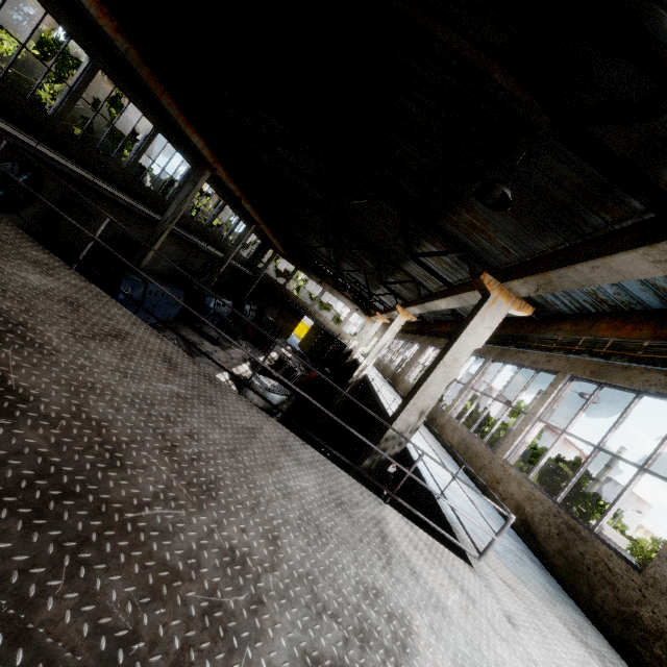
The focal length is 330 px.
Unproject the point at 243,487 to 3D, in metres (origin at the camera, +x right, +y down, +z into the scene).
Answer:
(-0.56, 0.96, 2.09)

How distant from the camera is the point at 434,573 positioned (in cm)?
275

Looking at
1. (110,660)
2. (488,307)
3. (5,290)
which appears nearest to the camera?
(110,660)

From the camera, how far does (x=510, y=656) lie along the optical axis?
2.41m

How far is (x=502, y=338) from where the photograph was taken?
12117 mm

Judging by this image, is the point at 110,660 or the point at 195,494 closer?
the point at 110,660

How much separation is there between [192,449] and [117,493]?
24.7 inches

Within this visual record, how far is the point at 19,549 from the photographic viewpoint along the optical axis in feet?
3.45

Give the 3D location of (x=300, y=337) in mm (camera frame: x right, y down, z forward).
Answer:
(-5251, 583, 53344)

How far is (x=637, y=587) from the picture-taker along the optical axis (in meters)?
4.32

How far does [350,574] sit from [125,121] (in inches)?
1298

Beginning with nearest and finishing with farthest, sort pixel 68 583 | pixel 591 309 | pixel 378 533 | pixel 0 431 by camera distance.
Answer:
pixel 68 583, pixel 0 431, pixel 378 533, pixel 591 309

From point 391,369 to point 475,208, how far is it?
58.4 feet

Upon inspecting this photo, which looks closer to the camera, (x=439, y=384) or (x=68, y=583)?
(x=68, y=583)

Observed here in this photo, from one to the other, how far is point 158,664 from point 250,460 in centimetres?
140

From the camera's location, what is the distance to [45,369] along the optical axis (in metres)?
1.85

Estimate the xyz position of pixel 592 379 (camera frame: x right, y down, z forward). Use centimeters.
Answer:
(572, 102, 737)

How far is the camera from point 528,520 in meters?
6.36

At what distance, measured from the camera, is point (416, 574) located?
2549 mm

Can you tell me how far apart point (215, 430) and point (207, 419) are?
0.43ft

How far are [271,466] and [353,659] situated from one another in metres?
1.27

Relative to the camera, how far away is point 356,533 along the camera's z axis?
2512 mm

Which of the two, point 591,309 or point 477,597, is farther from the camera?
point 591,309
